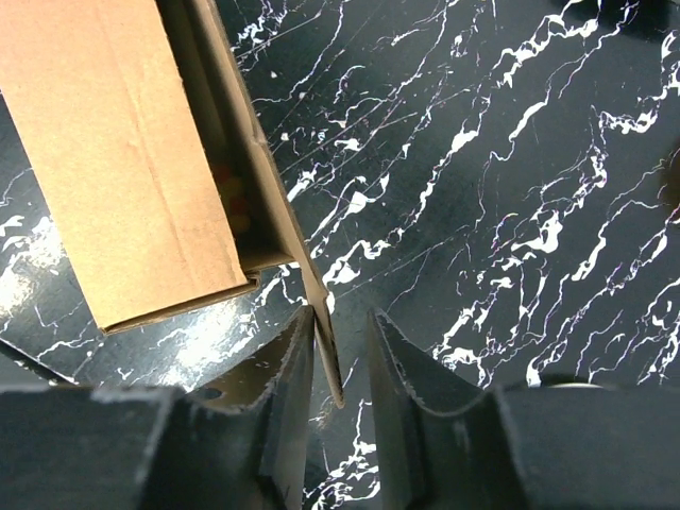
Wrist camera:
depth from camera for the point at [538, 48]
37.1cm
What's the distance from my viewpoint to the point at [492, 262]?
38.4cm
How far would I have to move to get from the point at [39, 352] to the point at [73, 26] in a straight line?
27.1cm
the camera and the point at [78, 260] less than 40cm apart? Reply YES or NO.
YES
Where along the depth axis is the point at [589, 278], counting from the camera?
40.6cm
Say the depth of the point at [73, 26].
14.1cm
Please identify which of the point at [39, 352] and the point at [92, 97] is nearest the camera.
The point at [92, 97]
Could you work out the distance between the point at [492, 262] and the point at [589, 278]?
10.8cm
